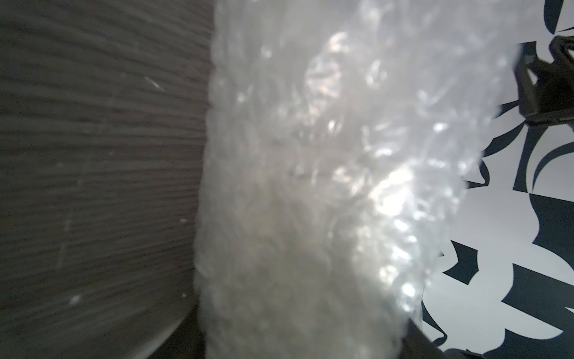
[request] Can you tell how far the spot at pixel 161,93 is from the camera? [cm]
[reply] 6.3
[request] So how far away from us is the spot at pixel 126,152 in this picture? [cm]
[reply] 6.0
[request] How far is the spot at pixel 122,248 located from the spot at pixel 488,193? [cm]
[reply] 73.4
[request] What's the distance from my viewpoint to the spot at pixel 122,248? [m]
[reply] 0.066
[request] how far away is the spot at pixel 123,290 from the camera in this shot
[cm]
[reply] 6.9
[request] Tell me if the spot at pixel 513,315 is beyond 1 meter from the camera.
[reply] no
